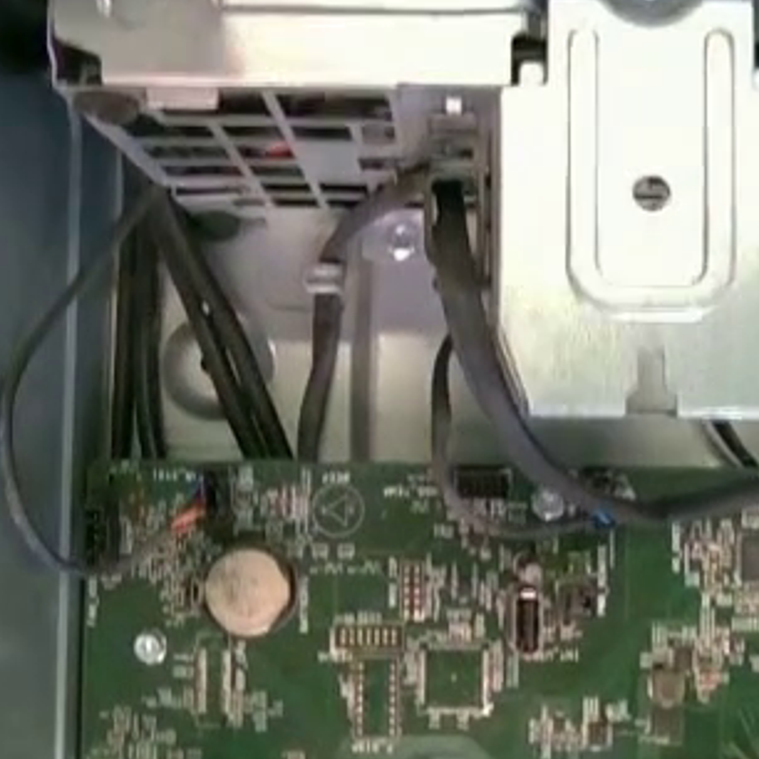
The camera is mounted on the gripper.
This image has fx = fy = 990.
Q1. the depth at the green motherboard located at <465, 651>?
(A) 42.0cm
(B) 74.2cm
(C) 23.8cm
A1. C

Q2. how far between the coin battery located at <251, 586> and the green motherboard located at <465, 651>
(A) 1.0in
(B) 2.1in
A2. B

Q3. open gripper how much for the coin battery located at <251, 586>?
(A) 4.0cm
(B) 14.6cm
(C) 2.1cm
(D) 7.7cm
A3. C

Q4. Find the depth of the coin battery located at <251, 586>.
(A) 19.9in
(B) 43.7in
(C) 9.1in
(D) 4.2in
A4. C

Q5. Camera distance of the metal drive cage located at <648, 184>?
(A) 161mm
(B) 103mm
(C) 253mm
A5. A

